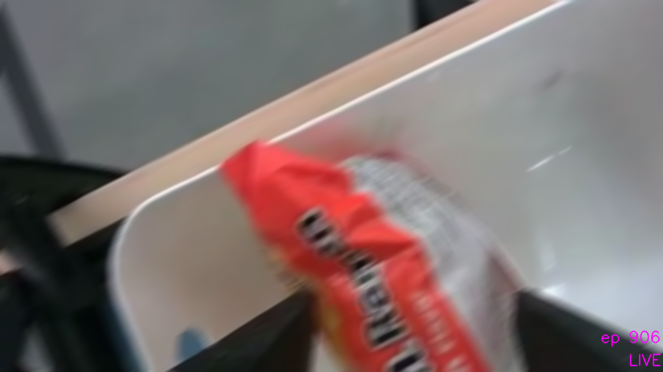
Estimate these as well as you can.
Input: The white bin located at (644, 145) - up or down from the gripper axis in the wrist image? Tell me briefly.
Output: In the picture, up.
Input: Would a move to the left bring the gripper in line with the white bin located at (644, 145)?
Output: No
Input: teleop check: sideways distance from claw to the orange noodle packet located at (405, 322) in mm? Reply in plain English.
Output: For the orange noodle packet located at (405, 322): 4 millimeters to the left.
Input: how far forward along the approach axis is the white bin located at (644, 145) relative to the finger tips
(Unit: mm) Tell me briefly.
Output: Estimated 90 millimeters.
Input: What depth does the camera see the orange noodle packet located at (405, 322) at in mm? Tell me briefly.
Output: 96 millimeters.
